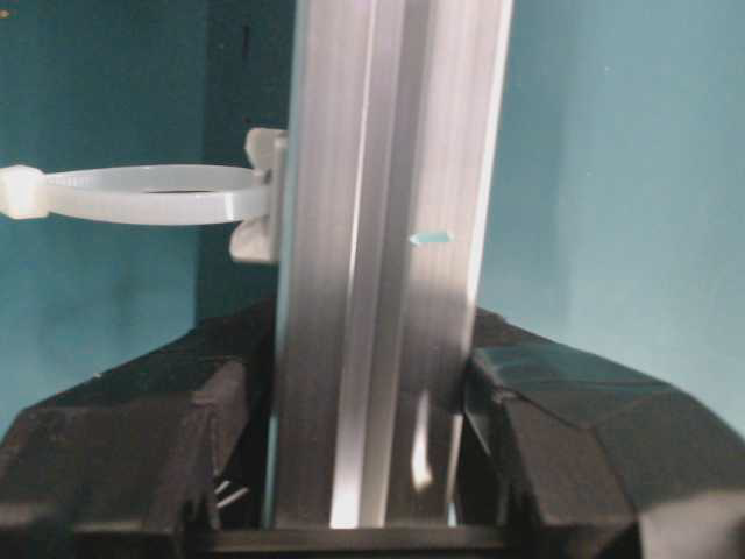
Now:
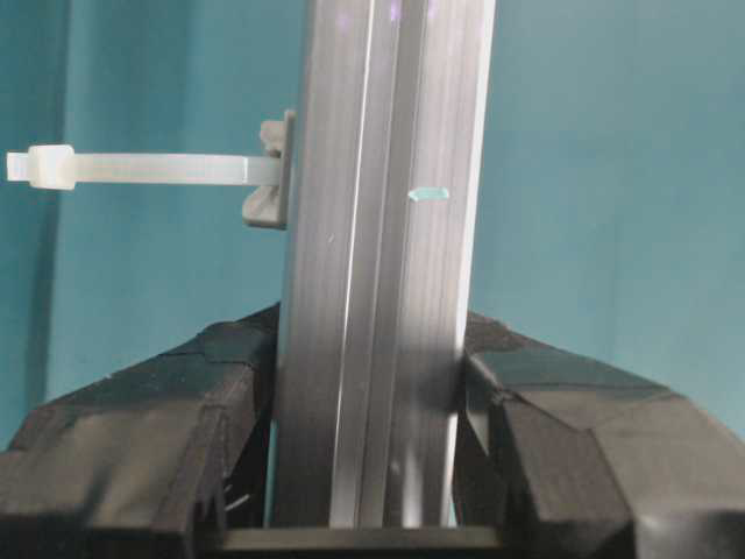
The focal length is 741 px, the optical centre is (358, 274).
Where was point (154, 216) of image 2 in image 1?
out of view
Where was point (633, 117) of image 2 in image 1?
out of view
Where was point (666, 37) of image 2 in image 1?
out of view
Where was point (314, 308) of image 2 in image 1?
moved
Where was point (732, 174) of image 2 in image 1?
out of view
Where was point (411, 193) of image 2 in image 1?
moved
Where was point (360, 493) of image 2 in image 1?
moved
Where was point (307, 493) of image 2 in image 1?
moved
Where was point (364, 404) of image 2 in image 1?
moved
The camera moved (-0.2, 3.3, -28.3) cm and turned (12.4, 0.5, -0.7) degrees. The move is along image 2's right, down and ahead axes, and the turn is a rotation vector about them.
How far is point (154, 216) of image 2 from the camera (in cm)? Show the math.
In image 1: out of view, so can't triangulate
Depth by eye: about 43.6 cm
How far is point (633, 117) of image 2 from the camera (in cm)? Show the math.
In image 1: out of view, so can't triangulate
Depth by eye: about 43.8 cm
